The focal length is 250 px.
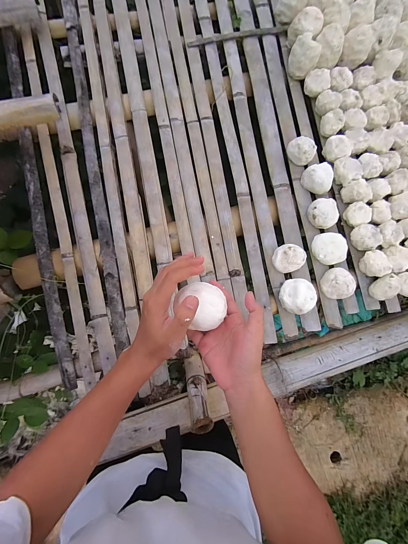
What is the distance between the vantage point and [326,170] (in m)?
0.678

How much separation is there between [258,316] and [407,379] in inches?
50.32

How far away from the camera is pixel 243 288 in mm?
671

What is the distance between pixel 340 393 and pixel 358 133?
1.086 metres

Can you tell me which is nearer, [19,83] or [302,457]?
[19,83]

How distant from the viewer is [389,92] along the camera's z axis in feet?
2.363

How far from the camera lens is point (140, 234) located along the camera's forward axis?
0.676m

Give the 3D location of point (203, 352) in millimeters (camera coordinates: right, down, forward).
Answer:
(-1, 123, 384)

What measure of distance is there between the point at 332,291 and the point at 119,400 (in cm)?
55.2

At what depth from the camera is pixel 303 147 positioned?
2.237 feet

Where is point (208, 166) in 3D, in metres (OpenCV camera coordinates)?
(0.014, -0.300, 0.713)

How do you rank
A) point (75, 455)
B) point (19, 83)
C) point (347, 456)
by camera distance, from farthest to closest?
1. point (347, 456)
2. point (19, 83)
3. point (75, 455)

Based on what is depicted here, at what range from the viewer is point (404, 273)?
655mm

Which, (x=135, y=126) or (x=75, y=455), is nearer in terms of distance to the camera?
(x=75, y=455)

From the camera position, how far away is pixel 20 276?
0.652 m

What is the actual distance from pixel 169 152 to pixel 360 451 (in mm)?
1446

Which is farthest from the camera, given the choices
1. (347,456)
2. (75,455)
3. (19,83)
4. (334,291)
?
(347,456)

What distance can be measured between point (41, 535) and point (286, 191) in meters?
0.798

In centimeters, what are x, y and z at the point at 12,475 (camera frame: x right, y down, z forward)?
(-21.5, 22.8, 28.2)

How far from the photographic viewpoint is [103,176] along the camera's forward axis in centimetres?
68.9

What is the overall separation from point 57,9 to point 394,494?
2161 mm

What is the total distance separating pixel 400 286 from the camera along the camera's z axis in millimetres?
631

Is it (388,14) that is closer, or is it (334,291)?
(334,291)
